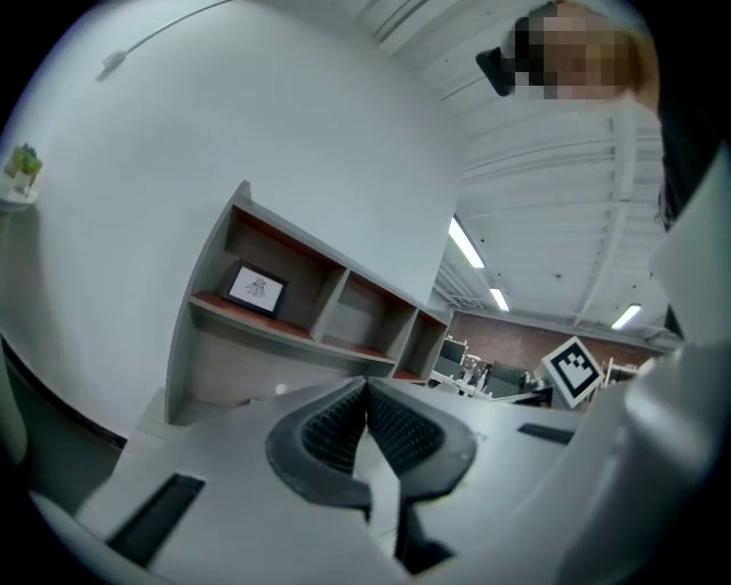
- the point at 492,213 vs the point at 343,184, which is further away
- the point at 492,213
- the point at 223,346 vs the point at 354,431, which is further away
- the point at 223,346
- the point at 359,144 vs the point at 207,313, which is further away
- the point at 359,144
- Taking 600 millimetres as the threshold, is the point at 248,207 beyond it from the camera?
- no
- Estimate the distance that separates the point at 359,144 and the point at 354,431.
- 816 millimetres
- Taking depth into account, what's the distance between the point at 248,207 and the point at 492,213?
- 2433 millimetres
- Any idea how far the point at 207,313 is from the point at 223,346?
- 104 millimetres
